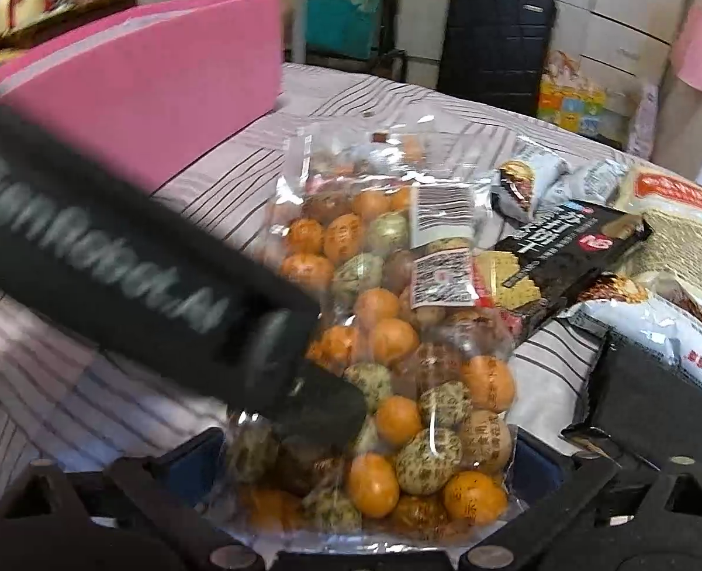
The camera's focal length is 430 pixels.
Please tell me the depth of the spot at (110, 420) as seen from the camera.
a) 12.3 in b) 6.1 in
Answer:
b
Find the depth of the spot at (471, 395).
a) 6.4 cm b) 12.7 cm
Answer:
b
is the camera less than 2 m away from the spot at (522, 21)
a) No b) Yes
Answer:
b
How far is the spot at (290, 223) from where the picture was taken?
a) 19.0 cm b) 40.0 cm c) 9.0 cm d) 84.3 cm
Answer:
a
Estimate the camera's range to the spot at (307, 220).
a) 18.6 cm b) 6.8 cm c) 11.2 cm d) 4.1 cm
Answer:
a
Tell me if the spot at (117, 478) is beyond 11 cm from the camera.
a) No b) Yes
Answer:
a
